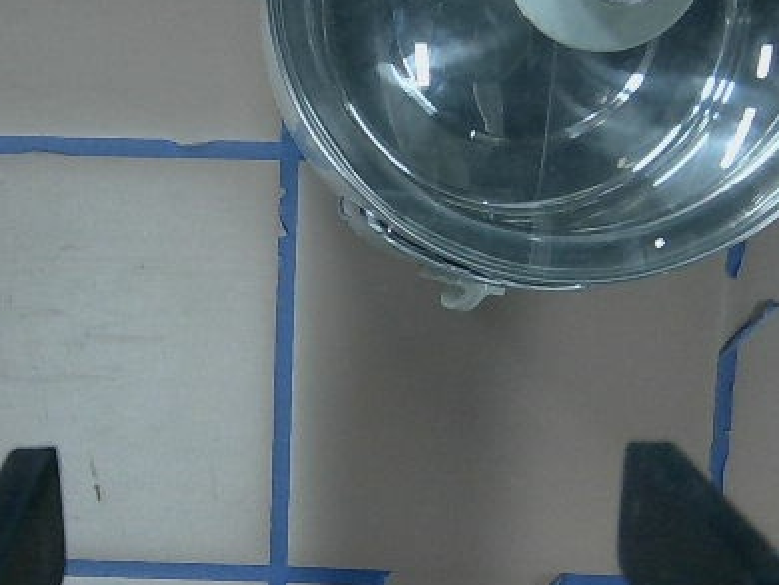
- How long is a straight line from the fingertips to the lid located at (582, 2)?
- 209 mm
